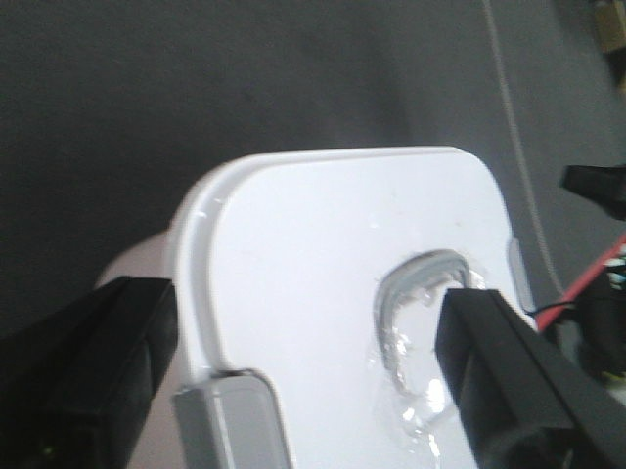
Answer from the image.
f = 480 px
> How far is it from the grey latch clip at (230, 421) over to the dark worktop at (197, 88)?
317 mm.
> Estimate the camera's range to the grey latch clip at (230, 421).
170 mm.
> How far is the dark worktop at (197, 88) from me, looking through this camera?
422 mm.
